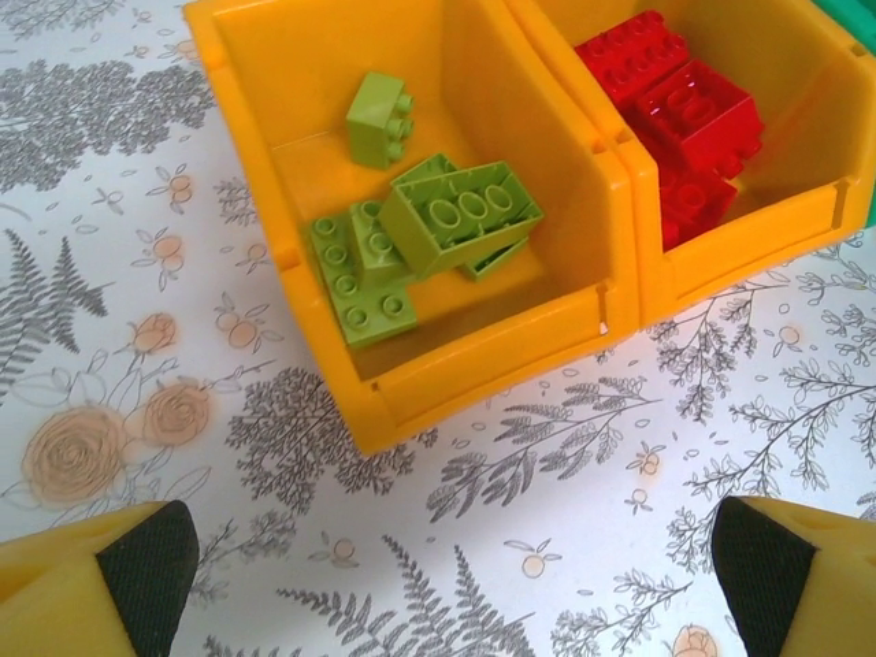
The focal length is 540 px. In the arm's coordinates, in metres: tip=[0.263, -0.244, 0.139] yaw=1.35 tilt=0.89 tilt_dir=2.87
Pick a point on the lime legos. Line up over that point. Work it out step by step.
Lime legos: pixel (460, 212)
Going straight down, the gripper lands at: (433, 552)
Gap right in the image ~ 0.010 m
Gap up in the image ~ 0.121 m
Image right, in the arm's axes = (cos(yaw), sin(yaw)) = (cos(1.35), sin(1.35)) = (0.219, 0.976)
Image up, in the arm's axes = (-sin(yaw), cos(yaw)) = (-0.976, 0.219)
Move = gap right * image right + gap up * image up = 0.010 * (0.219, 0.976) + 0.121 * (-0.976, 0.219) = (-0.116, 0.036) m
Goal = tip + move = (0.263, -0.244) + (-0.116, 0.036) = (0.147, -0.208) m
Length of the move = sqrt((-0.116)**2 + 0.036**2) = 0.121 m
Lined up before moving (within 0.02 m)? 0.121 >= 0.02, so no
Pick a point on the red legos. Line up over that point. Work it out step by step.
Red legos: pixel (685, 110)
Going straight down, the gripper lands at: (433, 552)
Gap right in the image ~ 0.111 m
Gap up in the image ~ 0.177 m
Image right, in the arm's axes = (cos(yaw), sin(yaw)) = (cos(1.35), sin(1.35)) = (0.219, 0.976)
Image up, in the arm's axes = (-sin(yaw), cos(yaw)) = (-0.976, 0.219)
Move = gap right * image right + gap up * image up = 0.111 * (0.219, 0.976) + 0.177 * (-0.976, 0.219) = (-0.148, 0.147) m
Goal = tip + move = (0.263, -0.244) + (-0.148, 0.147) = (0.115, -0.097) m
Length of the move = sqrt((-0.148)**2 + 0.147**2) = 0.209 m
Lined up before moving (within 0.02 m)? 0.209 >= 0.02, so no
